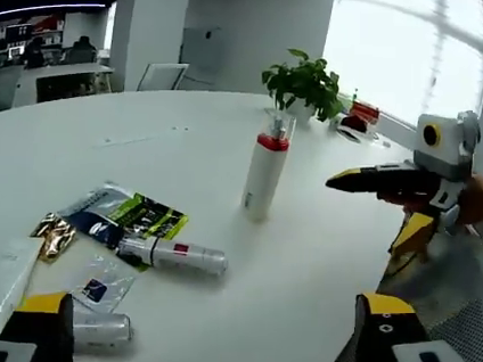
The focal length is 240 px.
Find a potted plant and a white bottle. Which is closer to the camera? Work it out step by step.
Potted plant: at (303, 90), depth ~ 89.8 cm
White bottle: at (272, 141), depth ~ 31.3 cm
Compare the depths: 31.3 < 89.8
Answer: white bottle
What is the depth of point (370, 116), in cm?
136.1
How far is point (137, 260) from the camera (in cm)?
26.9
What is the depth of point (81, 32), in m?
4.377
